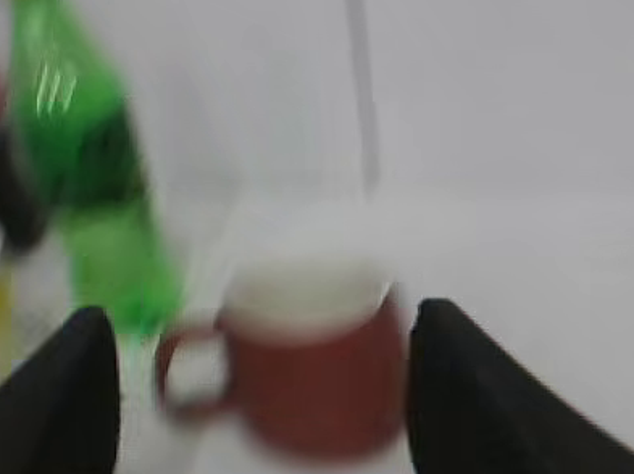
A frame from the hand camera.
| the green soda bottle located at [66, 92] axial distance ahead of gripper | 0.27m |
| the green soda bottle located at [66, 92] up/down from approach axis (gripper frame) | down 0.04m |
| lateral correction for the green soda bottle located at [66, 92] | left |
